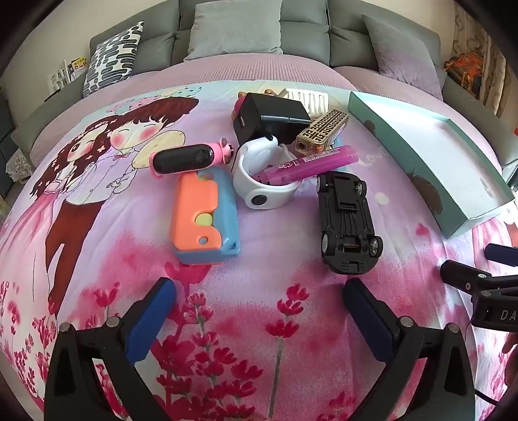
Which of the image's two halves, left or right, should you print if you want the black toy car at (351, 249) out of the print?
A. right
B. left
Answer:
B.
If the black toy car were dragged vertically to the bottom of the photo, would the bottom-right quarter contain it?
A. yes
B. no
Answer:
A.
